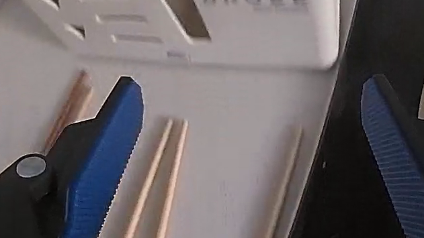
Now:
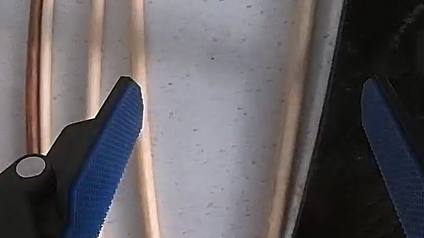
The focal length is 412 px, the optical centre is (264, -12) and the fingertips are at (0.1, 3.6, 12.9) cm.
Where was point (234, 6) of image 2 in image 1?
[224, 228]
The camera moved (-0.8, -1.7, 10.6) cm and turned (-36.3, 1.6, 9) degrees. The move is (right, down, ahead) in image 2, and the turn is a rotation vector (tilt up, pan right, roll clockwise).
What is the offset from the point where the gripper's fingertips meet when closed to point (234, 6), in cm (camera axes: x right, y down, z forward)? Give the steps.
In image 1: (224, 228)
Lens distortion: too large to triangulate
Depth by eye ≈ 15.1 cm
Right of the camera = (x - centre x) · depth / focal length = (234 - 264) · 15.1 / 412 = -1.1 cm
Down from the camera = (y - centre y) · depth / focal length = (6 - (-12)) · 15.1 / 412 = 0.7 cm
From the fingertips = (right, down, depth) - fingertips = (-1.1, 0.7, 15.1) - (0.1, 3.6, 12.9) = (-1.2, -2.9, 2.2) cm
Would closing now pinch that exact spot? no
